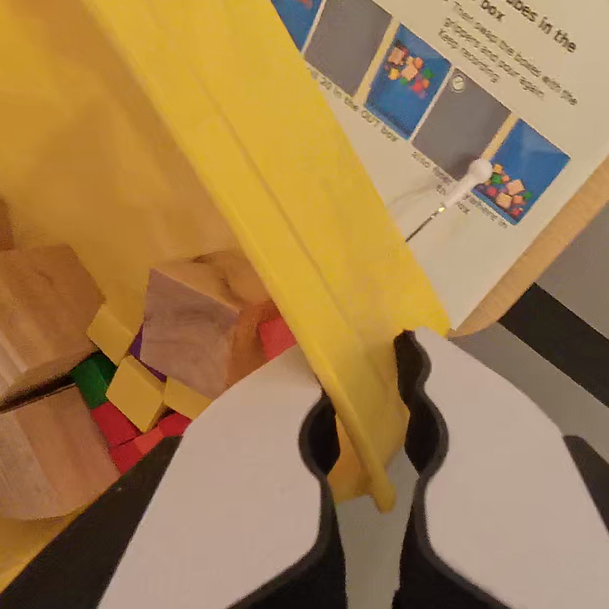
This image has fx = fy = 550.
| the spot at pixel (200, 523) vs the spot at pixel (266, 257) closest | The spot at pixel (200, 523). |
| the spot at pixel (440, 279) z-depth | 28 cm. |
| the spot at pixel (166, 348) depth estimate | 21 cm. |
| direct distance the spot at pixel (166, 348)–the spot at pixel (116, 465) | 9 cm. |
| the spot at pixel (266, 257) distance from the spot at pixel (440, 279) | 19 cm. |
